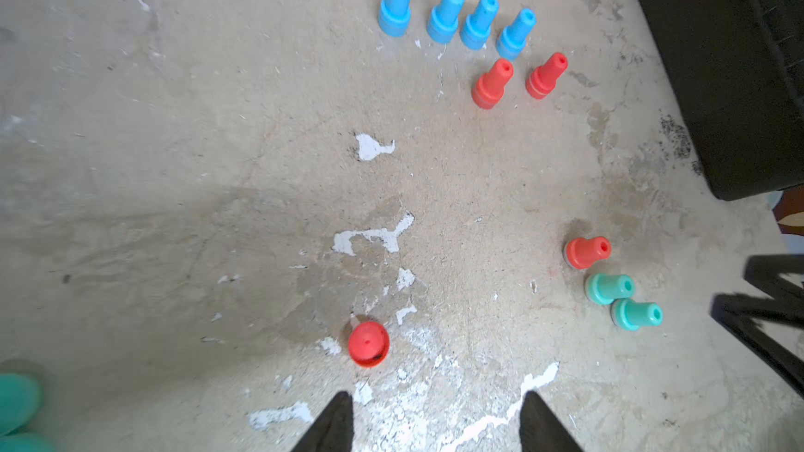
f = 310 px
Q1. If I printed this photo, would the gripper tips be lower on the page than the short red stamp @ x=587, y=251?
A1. Yes

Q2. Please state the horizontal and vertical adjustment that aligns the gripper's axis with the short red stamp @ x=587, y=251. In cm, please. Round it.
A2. Right: 12 cm / down: 4 cm

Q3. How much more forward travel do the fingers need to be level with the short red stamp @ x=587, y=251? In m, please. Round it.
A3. Roughly 0.16 m

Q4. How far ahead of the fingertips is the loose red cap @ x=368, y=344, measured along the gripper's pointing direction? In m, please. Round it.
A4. Roughly 0.09 m

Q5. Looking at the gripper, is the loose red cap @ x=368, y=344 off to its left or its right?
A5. Left

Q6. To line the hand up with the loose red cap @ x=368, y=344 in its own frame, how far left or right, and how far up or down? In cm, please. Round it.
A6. Left: 5 cm / down: 6 cm

